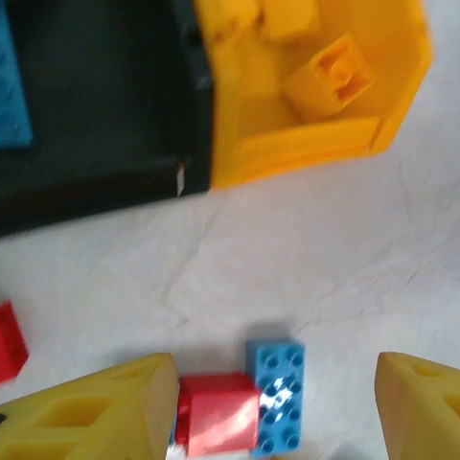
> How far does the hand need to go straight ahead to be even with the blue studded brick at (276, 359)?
9.5 cm.
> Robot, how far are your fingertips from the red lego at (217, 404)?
11.9 cm.
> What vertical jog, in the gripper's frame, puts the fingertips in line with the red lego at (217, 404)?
Down 9.3 cm.
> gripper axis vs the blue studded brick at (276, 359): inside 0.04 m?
No.
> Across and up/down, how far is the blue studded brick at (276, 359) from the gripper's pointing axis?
Right 0.2 cm / down 9.0 cm.
